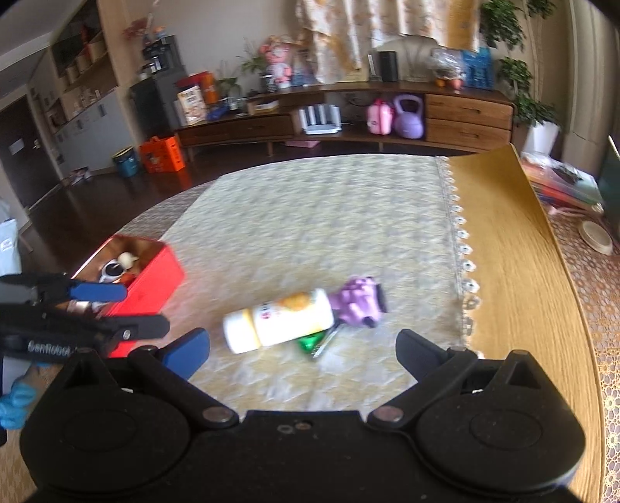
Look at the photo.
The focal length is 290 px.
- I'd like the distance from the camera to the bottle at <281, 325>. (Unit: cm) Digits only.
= 27.8
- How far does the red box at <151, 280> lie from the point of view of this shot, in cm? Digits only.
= 35.4
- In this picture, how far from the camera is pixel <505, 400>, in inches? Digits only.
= 2.1
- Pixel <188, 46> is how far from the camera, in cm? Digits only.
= 183.1
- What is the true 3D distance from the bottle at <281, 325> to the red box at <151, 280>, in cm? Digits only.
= 20.4
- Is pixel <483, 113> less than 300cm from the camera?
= Yes.
